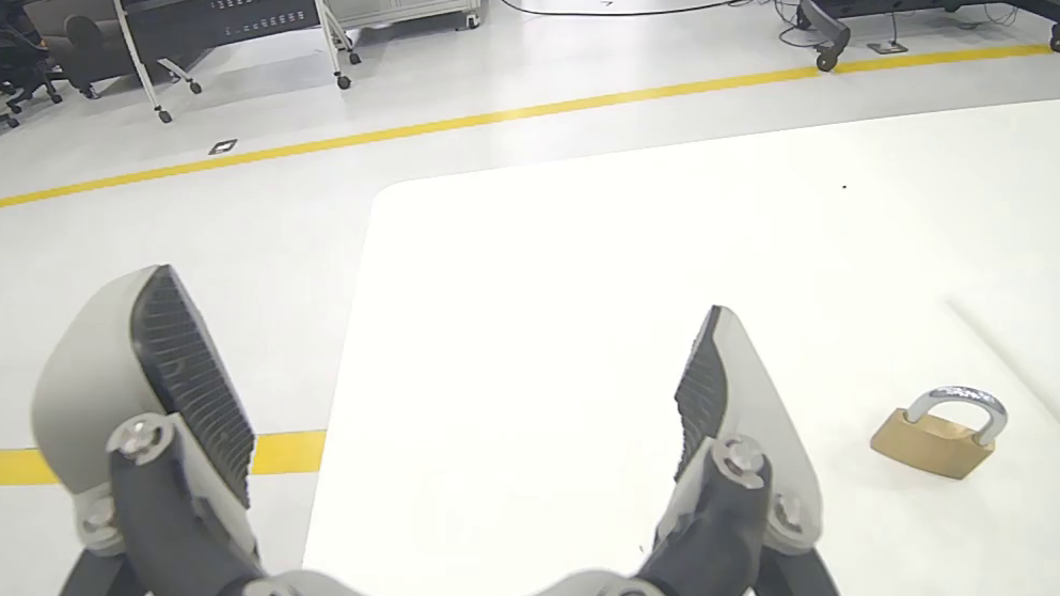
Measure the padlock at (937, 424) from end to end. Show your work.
Actual size: about 4.7 cm
Endpoints: (895, 408), (994, 447)
Size in the image = sqrt((994 - 895)^2 + (447 - 408)^2) = 106 px
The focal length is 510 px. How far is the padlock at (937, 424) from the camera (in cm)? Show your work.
Distance = focal length * actual size / size in the image = 510 * 4.7 / 106 = 22.6 cm
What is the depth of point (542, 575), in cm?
25.7
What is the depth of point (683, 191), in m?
0.444
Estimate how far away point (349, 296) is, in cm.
156.0
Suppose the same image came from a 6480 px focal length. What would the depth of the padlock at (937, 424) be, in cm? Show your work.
Distance = focal length * actual size / size in the image = 6480 * 4.7 / 106 = 287.3 cm
